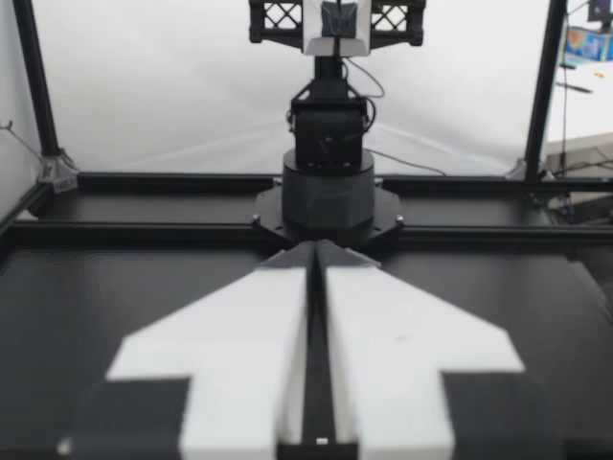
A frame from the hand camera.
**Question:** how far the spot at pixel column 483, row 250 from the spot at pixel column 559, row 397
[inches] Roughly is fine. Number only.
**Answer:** 10

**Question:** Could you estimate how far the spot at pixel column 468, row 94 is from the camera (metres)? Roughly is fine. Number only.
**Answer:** 0.92

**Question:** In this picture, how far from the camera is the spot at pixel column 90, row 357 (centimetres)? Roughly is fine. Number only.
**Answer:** 58

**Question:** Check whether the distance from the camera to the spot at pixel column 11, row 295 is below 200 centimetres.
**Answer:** Yes

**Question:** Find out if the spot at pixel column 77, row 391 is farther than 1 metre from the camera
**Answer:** No

